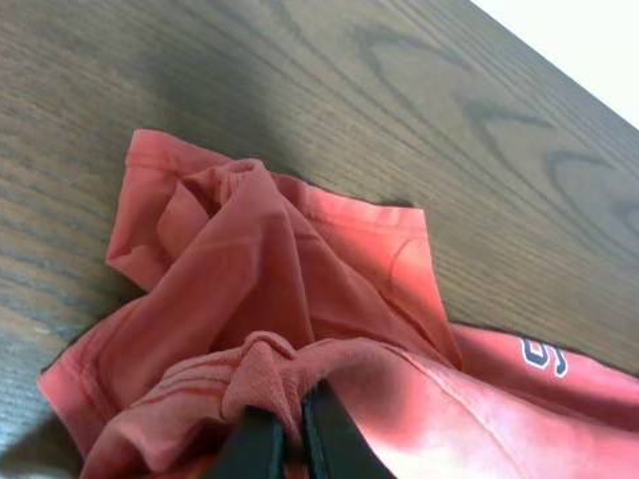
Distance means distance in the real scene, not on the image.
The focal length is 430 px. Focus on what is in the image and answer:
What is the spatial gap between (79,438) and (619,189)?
492 millimetres

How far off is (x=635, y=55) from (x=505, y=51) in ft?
0.376

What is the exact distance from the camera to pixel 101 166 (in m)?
0.209

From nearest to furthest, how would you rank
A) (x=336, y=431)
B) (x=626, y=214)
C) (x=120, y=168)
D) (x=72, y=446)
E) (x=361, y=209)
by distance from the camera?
(x=336, y=431) < (x=72, y=446) < (x=120, y=168) < (x=361, y=209) < (x=626, y=214)

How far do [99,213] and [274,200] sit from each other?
0.284 ft

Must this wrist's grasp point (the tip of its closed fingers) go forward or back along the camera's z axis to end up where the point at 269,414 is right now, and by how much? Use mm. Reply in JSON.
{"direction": "back", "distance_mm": 23}

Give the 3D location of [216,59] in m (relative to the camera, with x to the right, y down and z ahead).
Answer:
(-0.061, -0.106, 0.250)

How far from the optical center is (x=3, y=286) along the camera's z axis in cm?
18.2

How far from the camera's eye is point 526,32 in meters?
0.392

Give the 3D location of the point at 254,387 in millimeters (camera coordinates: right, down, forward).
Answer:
(-12, 28, 81)

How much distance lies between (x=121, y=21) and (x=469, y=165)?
25.6cm

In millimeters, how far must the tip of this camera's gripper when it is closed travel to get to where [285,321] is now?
116

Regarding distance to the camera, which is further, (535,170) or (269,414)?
(535,170)

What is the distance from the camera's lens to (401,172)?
12.00 inches

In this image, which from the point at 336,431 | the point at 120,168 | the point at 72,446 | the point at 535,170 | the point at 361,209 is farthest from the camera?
the point at 535,170

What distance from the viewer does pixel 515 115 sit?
377mm

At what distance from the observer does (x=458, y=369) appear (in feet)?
0.940

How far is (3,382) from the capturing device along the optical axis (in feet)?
0.580

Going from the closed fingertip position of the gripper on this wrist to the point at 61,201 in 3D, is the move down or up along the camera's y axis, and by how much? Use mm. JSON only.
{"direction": "up", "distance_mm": 52}

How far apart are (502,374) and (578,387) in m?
0.083

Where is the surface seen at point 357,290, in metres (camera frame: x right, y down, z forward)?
(0.021, 0.029, 0.248)

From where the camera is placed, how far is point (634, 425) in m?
0.374

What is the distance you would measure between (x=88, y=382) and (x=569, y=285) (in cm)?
36.7

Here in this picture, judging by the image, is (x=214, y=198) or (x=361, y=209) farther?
(x=361, y=209)

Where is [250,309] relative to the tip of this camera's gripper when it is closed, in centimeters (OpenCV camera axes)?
(-2.6, -0.1, 11.0)

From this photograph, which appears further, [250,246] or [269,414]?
[250,246]

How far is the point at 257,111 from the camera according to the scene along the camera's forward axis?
0.258 meters
